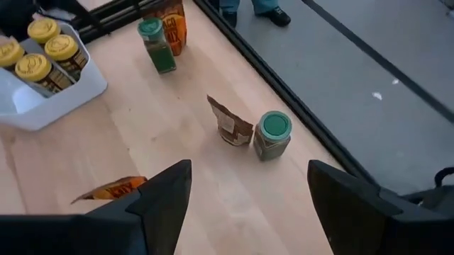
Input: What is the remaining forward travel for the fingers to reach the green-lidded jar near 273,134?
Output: 0.196 meters
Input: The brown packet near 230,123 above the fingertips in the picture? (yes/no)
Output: yes
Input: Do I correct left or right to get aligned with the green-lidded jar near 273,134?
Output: right
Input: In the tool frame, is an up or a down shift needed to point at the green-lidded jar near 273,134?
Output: down
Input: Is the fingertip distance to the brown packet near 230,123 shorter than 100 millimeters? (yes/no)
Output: no
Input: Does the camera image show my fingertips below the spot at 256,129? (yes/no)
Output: yes
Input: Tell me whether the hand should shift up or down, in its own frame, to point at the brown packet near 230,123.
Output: down
